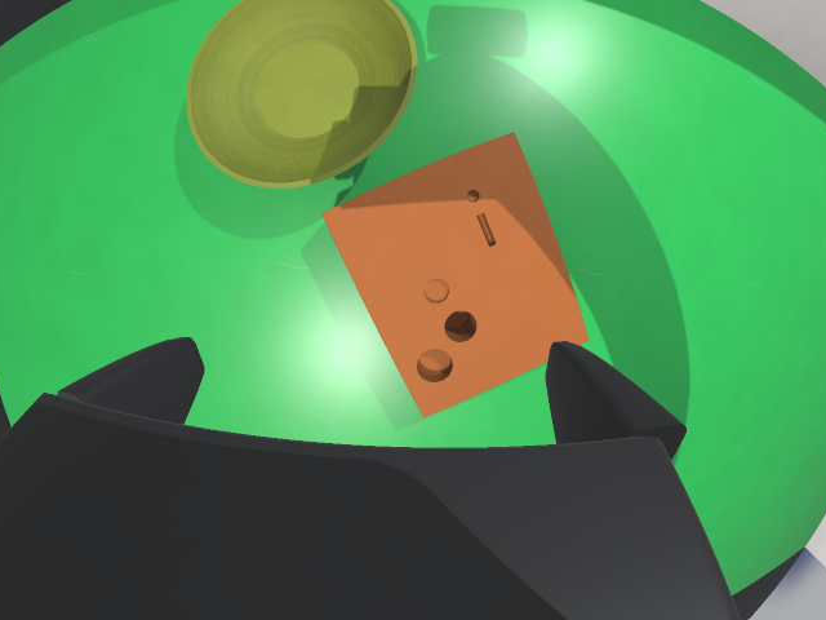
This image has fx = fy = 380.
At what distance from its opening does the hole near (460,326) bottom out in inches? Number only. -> 1.4
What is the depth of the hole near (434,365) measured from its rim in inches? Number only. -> 0.5
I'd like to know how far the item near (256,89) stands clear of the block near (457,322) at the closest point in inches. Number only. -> 0.8
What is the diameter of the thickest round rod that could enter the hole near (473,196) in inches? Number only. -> 0.3
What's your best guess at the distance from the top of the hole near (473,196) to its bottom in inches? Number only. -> 0.2
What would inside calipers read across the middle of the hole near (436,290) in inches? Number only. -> 0.7
